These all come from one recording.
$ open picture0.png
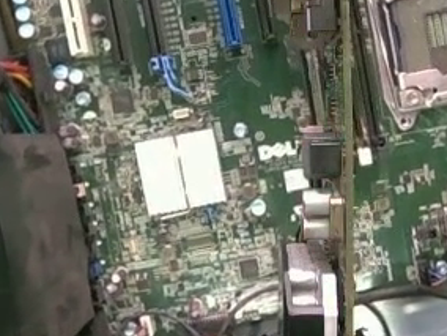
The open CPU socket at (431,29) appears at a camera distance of thirty-four centimetres.
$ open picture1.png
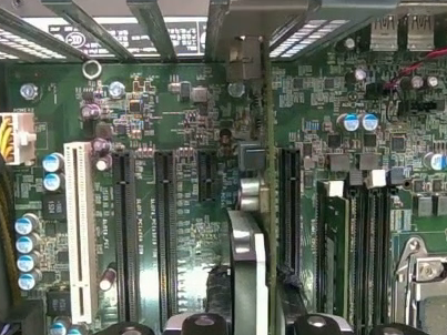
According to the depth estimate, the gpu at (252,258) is fourteen centimetres from the camera.
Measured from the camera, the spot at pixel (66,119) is twenty-one centimetres away.
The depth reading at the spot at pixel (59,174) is twenty-one centimetres.
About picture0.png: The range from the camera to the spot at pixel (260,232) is thirty-five centimetres.
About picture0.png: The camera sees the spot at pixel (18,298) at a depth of twenty-five centimetres.
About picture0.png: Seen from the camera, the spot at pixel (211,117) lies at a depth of thirty-five centimetres.
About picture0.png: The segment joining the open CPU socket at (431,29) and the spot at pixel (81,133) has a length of twenty centimetres.
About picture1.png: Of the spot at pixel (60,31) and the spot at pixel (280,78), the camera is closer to the spot at pixel (60,31).
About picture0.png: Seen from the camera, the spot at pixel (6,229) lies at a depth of twenty-five centimetres.
